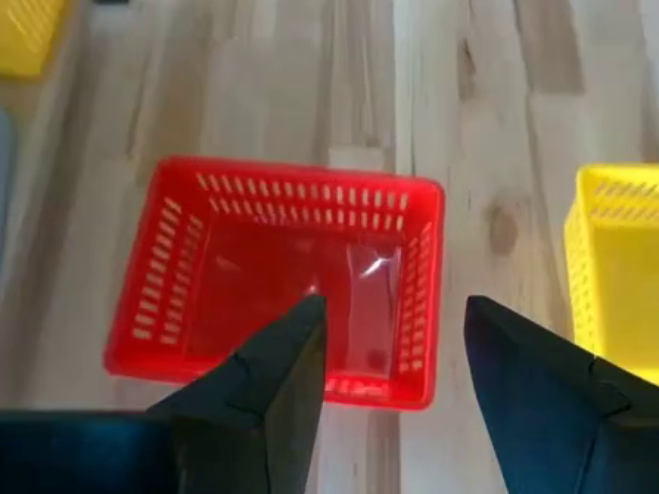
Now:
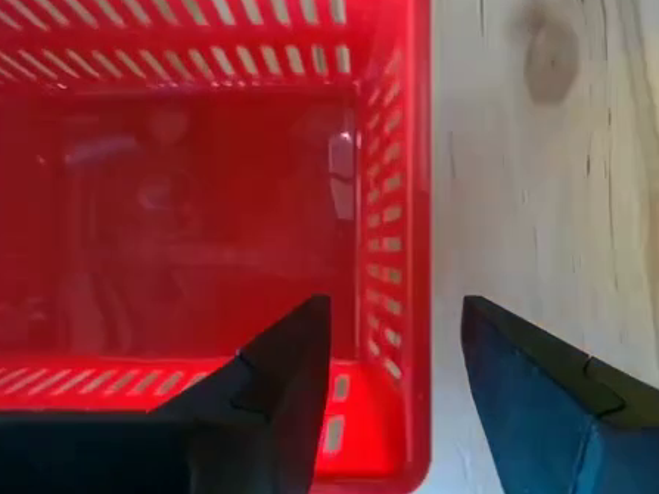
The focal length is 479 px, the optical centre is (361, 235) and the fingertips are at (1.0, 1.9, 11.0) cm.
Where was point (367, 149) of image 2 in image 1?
[408, 266]
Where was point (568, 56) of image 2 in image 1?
[512, 231]
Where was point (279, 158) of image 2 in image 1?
[360, 265]
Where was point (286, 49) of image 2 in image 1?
[373, 215]
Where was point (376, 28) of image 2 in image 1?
[419, 213]
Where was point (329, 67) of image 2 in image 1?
[391, 225]
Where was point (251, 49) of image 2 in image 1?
[356, 213]
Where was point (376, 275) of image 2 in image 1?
[409, 323]
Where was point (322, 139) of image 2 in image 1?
[383, 257]
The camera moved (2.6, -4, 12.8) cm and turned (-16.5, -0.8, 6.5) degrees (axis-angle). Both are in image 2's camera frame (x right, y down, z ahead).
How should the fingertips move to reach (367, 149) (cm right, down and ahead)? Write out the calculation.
Match in image 1: (408, 266)
Lens distortion: small
Corrected for the turn = (408, 266) rotated by (16.5, 0.8, -6.5) degrees = (411, 120)
Parallax in x = 411 - 367 = 44 px
Pixels from centre = 411 - 361 = 50 px
Depth = (focal length * move right - pixels from centre * move ahead) / parallax = (479 * 2.6 - 50 * 12.8) / 44 = (1245.4 - 640) / 44 = 605.4 / 44 = 13.8 cm
Right of the camera = (x - centre x) * depth / focal length = (367 - 361) * 13.8 / 479 = 0.2 cm
Down from the camera = (y - centre y) * depth / focal length = (149 - 235) * 13.8 / 479 = -2.5 cm
Offset = (right, down, depth) - fingertips = (0.2, -2.5, 13.8) - (1.0, 1.9, 11.0) = (-0.8, -4.4, 2.8) cm
Between the fingers? no
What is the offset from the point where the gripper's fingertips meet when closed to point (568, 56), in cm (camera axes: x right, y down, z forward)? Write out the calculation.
Match in image 1: (512, 231)
Lens distortion: small
Corrected for the turn = (512, 231) rotated by (16.5, 0.8, -6.5) degrees = (518, 70)
Parallax in x = 518 - 568 = -50 px
Pixels from centre = 518 - 361 = 157 px
Depth = (focal length * move right - pixels from centre * move ahead) / parallax = (479 * 2.6 - 157 * 12.8) / (-50) = (1245.4 - 2009.6) / (-50) = -764.2 / (-50) = 15.3 cm
Right of the camera = (x - centre x) * depth / focal length = (568 - 361) * 15.3 / 479 = 6.6 cm
Down from the camera = (y - centre y) * depth / focal length = (56 - 235) * 15.3 / 479 = -5.7 cm
Offset = (right, down, depth) - fingertips = (6.6, -5.7, 15.3) - (1.0, 1.9, 11.0) = (5.6, -7.6, 4.3) cm
Between the fingers? no
